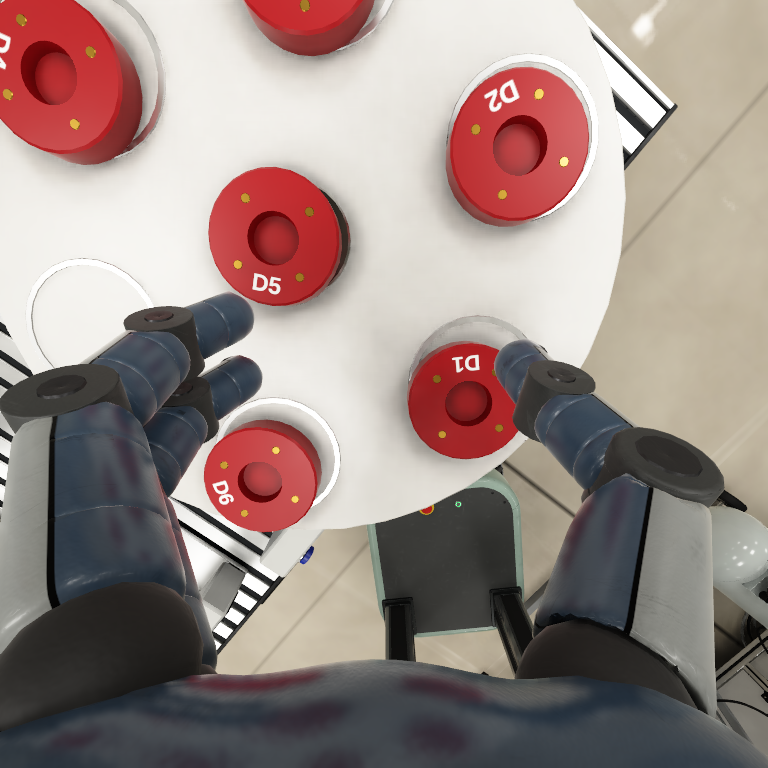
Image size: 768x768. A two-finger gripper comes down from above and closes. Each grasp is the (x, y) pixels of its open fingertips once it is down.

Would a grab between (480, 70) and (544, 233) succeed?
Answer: Yes

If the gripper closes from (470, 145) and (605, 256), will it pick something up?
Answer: No

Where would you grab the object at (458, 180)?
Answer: [[443, 91], [572, 221]]

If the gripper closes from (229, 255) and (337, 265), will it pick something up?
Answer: No

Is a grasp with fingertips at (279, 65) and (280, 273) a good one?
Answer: No

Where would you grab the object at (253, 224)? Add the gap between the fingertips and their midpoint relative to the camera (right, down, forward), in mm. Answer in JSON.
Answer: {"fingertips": [[244, 319], [327, 158]], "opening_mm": 80, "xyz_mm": [-45, -64, 166]}

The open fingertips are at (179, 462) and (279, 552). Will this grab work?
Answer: No

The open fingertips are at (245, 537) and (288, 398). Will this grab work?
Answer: Yes

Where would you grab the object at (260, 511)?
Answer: [[202, 429], [330, 512]]

